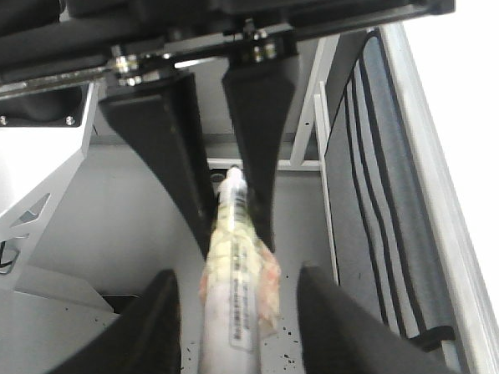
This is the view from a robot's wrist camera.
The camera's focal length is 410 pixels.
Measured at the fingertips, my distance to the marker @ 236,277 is 0.013 m.
